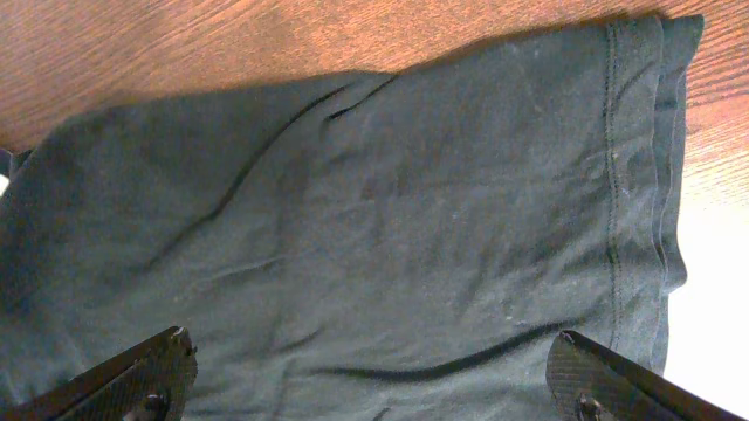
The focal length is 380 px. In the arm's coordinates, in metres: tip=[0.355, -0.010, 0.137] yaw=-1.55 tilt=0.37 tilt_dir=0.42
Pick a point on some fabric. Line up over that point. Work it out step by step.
Fabric: at (376, 223)
Where the gripper would land: (406, 243)
Offset right in the picture ≈ -0.020 m
Offset up in the picture ≈ 0.012 m
Picture right, in the arm's axes = (cos(yaw), sin(yaw)) = (cos(-1.55), sin(-1.55)) = (0.021, -1.000)
Picture up, in the arm's axes = (-sin(yaw), cos(yaw)) = (1.000, 0.021)
Move = offset right × picture right + offset up × picture up = -0.020 × (0.021, -1.000) + 0.012 × (1.000, 0.021) = (0.012, 0.020) m
Goal = tip + move = (0.355, -0.010) + (0.012, 0.020) = (0.367, 0.010) m
Distance to move = √(0.012² + 0.020²) = 0.023 m
Lined up already (within 0.02 m)? 0.023 ≥ 0.02, so no
